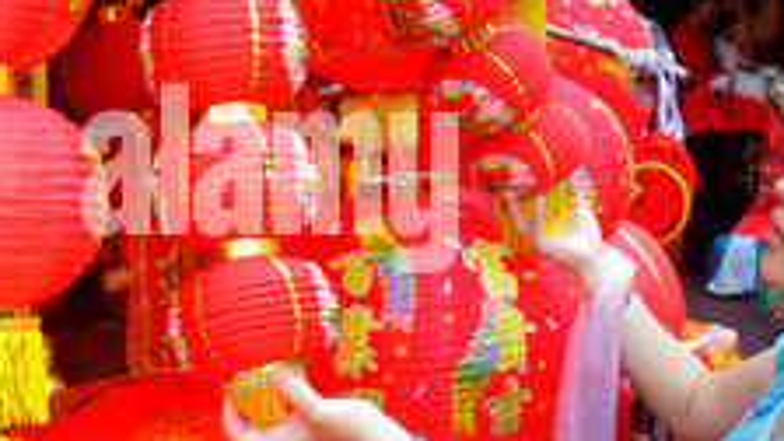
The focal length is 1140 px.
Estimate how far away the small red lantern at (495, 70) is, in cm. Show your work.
Endpoints: (430, 109), (543, 40)
Actual span ≈ 15.7 cm
Span in pixels = √((543 − 430)² + (109 − 40)²) = 132 px
Distance from the camera = focal length × actual span / span in pixels = 1140 × 15.7 / 132 = 135.6 cm
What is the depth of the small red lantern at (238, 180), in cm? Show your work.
Endpoints: (155, 183), (321, 183)
Actual span ≈ 15.5 cm
Span in pixels = 321 − 155 = 166 px
Distance from the camera = focal length × actual span / span in pixels = 1140 × 15.5 / 166 = 106.4 cm
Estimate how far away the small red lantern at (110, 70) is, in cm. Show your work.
Endpoints: (104, 6), (104, 112)
Actual span ≈ 15.8 cm
Span in pixels = 112 − 6 = 106 px
Distance from the camera = focal length × actual span / span in pixels = 1140 × 15.8 / 106 = 169.9 cm
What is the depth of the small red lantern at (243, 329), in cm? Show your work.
Endpoints: (255, 254), (256, 424)
Actual span ≈ 15.9 cm
Span in pixels = √((256 − 255)² + (424 − 254)²) = 170 px
Distance from the camera = focal length × actual span / span in pixels = 1140 × 15.9 / 170 = 106.6 cm
